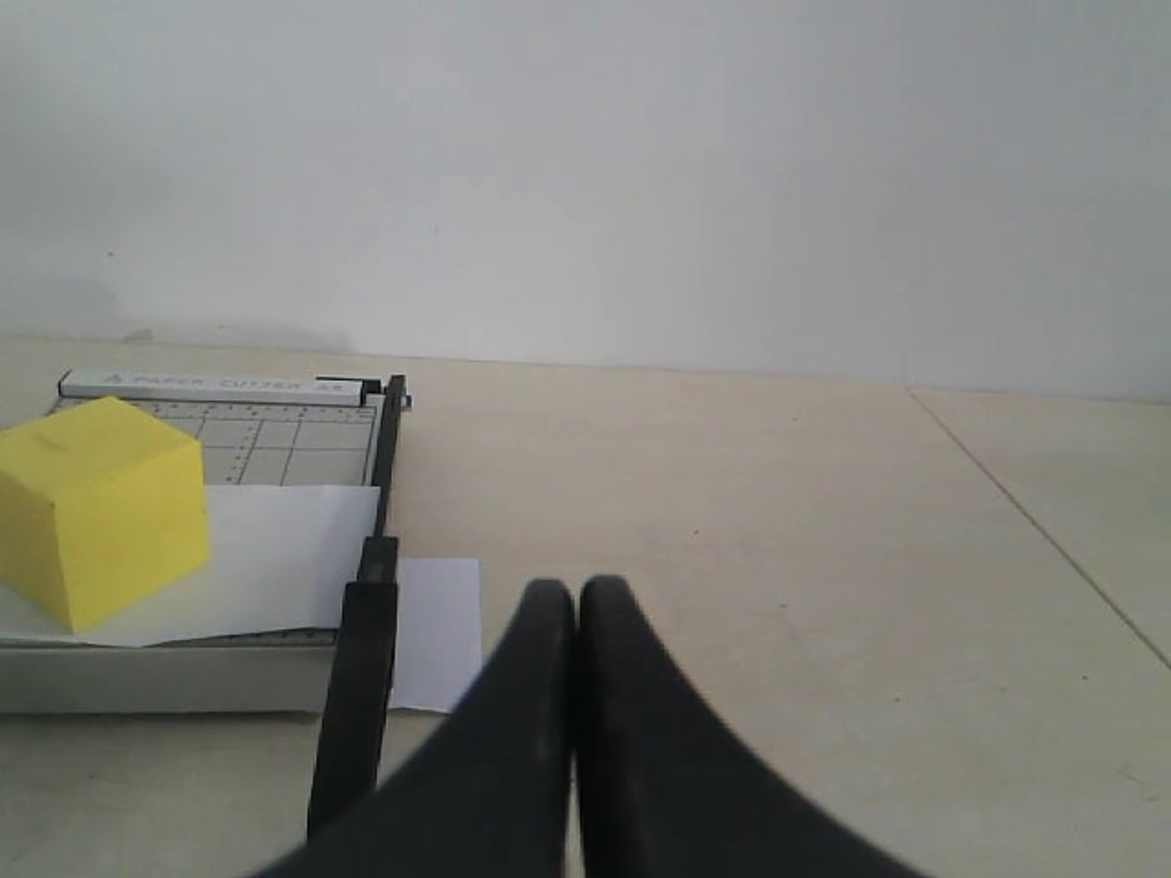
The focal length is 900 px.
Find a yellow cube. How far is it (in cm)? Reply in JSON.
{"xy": [103, 509], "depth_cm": 34.2}
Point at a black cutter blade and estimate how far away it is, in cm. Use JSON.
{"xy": [361, 659], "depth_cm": 31.6}
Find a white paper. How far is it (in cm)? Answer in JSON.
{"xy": [277, 558], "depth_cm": 39.9}
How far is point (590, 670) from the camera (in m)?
0.09
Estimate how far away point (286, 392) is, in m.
0.53
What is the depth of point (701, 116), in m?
0.62
